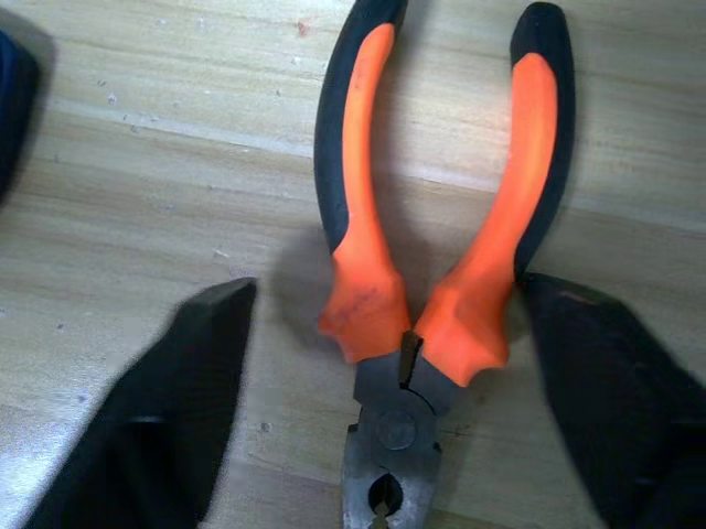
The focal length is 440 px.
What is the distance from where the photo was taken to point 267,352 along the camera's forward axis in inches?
4.31

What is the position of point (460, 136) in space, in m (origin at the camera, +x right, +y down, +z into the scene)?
(0.029, -0.033, 0.111)

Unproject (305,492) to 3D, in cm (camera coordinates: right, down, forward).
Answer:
(-1.0, 5.7, 10.7)

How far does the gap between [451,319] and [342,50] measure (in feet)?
0.208

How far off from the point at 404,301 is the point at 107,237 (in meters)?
0.079

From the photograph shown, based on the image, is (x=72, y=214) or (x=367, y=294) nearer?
(x=367, y=294)

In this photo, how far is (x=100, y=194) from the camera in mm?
116

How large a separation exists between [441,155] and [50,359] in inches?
4.48

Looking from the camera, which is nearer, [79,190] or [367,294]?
[367,294]

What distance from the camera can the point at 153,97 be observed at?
0.118m

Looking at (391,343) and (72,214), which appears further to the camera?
(72,214)

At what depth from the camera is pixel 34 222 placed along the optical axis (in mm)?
116

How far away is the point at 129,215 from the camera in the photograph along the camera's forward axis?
115mm

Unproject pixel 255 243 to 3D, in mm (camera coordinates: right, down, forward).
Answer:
(-23, -5, 113)

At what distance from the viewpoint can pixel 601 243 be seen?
108 millimetres

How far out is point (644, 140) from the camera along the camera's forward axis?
0.359 feet

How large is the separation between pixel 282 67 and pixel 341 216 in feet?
0.164

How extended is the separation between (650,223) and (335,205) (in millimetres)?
79

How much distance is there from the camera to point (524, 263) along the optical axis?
94 mm

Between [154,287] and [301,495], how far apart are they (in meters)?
0.064

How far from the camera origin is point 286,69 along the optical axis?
0.382ft
